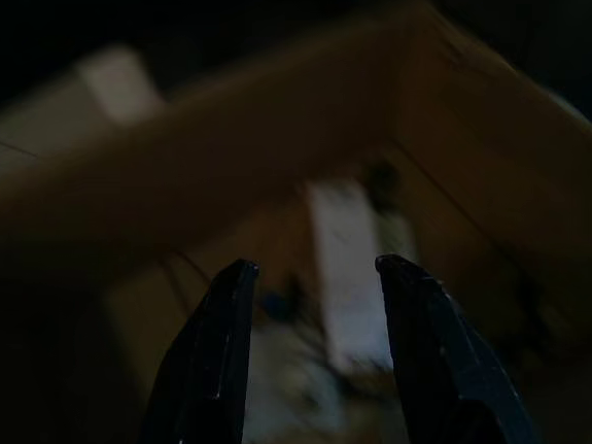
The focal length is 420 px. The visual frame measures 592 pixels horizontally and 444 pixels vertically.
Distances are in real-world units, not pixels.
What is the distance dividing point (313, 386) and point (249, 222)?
0.17 meters

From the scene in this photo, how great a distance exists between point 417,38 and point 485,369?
1.154 ft

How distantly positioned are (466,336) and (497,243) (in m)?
0.38

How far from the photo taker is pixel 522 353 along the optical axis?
364mm

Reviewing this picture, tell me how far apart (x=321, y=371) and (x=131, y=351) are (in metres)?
0.17

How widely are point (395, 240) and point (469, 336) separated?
0.33 m

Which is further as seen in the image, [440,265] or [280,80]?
[440,265]

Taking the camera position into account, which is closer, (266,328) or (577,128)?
(577,128)

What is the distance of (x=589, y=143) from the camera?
11.02 inches

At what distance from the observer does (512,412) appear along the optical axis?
0.209ft

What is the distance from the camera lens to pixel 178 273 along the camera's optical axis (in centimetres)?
41.4

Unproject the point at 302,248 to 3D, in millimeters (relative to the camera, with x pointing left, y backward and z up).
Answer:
(-6, -422, -27)

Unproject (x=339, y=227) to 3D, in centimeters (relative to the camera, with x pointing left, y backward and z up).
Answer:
(-3.9, -38.6, -0.5)

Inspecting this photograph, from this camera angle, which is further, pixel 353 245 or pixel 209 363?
pixel 353 245

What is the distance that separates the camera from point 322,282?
36.5cm

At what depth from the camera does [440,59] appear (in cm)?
35.2

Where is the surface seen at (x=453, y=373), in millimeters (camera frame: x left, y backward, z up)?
(-25, -69, -24)

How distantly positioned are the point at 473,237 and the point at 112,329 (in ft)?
1.17

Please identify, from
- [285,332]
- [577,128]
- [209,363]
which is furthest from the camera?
[285,332]

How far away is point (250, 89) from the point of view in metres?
0.32

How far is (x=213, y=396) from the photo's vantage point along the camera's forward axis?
0.219ft

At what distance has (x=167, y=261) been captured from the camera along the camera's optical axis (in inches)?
16.53

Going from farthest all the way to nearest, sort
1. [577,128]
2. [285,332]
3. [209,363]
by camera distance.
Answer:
[285,332]
[577,128]
[209,363]
